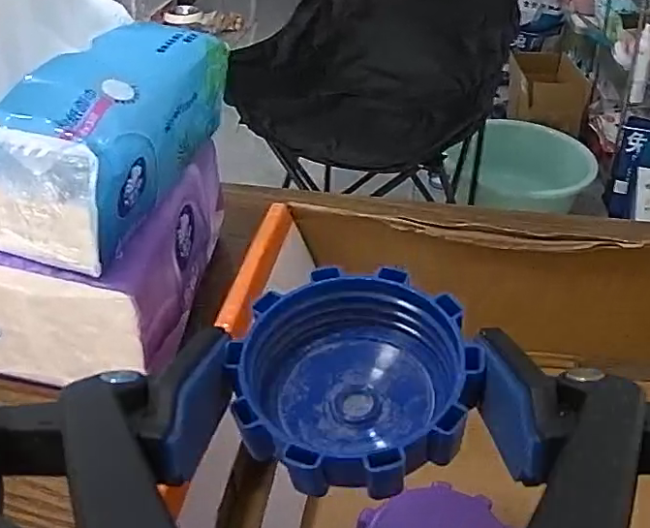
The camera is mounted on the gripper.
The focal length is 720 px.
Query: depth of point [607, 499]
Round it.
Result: 0.07 m
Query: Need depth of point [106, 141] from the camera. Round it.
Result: 0.24 m
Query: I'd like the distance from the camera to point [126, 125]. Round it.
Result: 0.25 m
